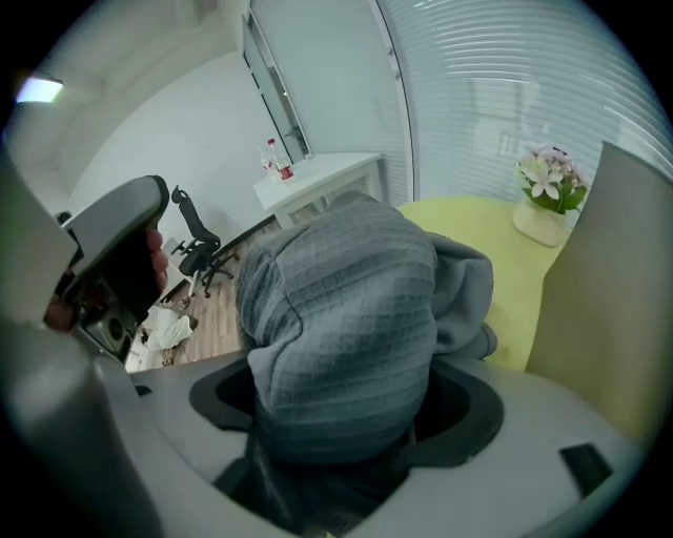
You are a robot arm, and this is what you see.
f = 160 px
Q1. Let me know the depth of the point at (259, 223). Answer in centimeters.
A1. approximately 226.2 cm

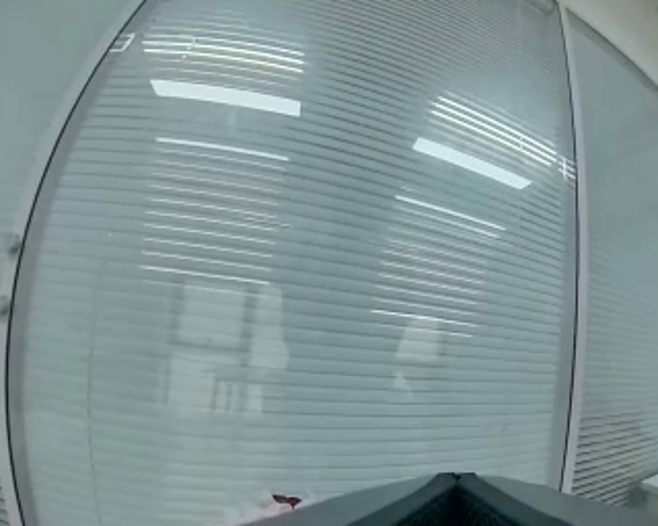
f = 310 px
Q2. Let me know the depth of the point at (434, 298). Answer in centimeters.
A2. approximately 53.3 cm

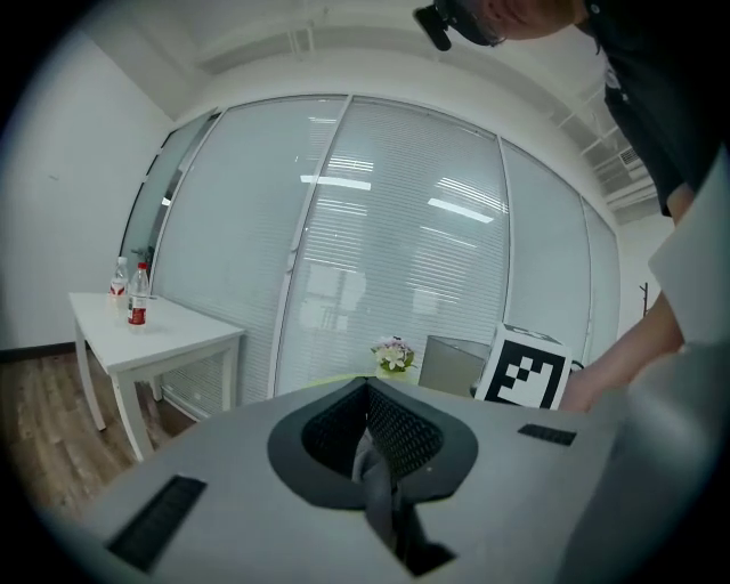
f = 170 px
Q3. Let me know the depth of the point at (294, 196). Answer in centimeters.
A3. approximately 76.4 cm

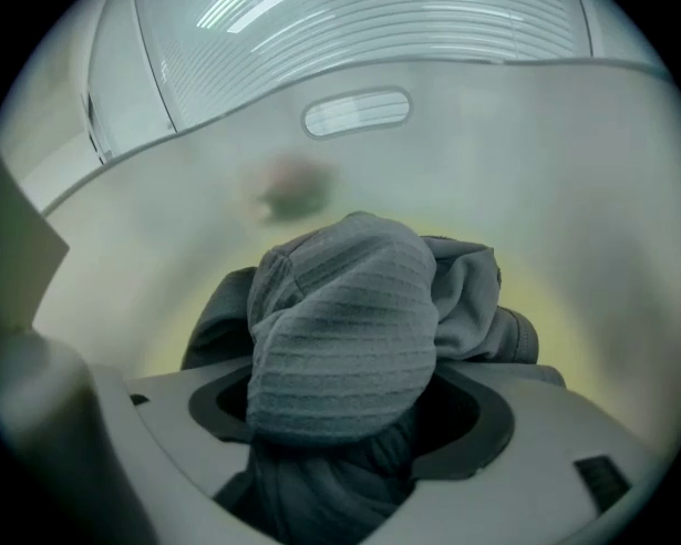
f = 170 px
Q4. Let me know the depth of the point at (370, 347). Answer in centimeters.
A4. approximately 7.5 cm

